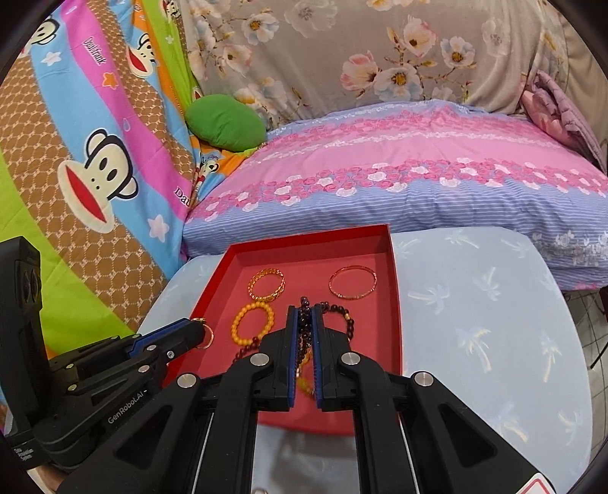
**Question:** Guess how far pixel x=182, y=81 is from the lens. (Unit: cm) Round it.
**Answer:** Estimated at 67 cm.

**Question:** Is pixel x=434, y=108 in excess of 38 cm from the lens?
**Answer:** Yes.

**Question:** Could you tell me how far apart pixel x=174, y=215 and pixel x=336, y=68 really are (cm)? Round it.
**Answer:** They're about 88 cm apart.

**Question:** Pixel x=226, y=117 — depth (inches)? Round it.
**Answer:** Pixel x=226, y=117 sits about 30 in away.

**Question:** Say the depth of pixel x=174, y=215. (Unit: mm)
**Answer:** About 494 mm.

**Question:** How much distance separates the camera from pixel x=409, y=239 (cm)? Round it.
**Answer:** The depth is 32 cm.

